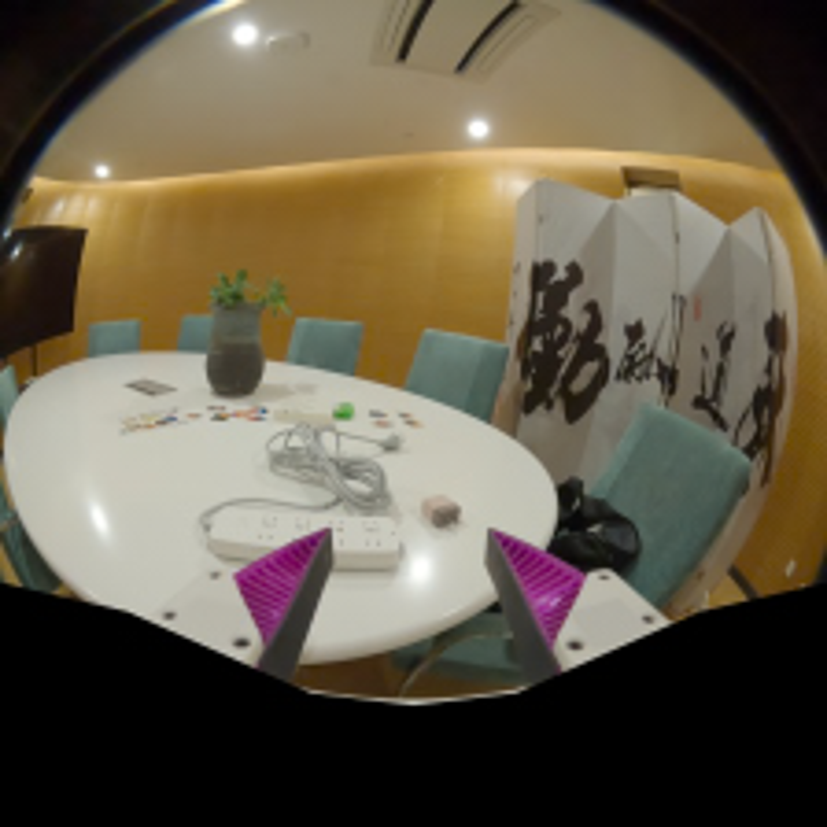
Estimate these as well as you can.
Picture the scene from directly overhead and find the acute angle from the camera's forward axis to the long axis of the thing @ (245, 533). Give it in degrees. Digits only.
78
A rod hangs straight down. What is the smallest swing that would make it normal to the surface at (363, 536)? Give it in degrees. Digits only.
3
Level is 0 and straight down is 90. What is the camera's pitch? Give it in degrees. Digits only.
17
